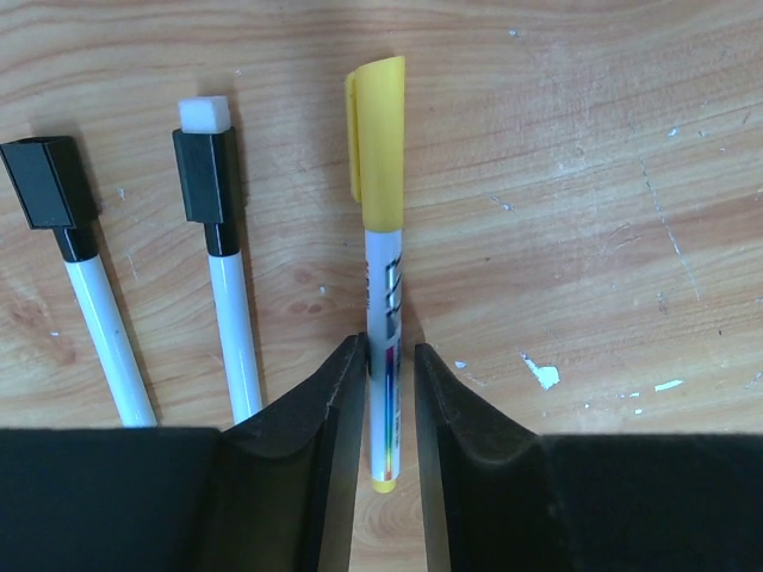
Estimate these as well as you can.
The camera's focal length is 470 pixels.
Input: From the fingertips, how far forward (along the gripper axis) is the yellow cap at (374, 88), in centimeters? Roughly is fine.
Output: 2 cm
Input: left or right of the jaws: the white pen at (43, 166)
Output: left
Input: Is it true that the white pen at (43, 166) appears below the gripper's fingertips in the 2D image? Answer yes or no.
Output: no
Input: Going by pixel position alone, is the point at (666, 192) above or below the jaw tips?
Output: above
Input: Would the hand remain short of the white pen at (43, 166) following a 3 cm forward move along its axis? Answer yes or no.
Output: no
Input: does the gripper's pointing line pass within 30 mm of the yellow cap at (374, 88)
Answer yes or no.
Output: no
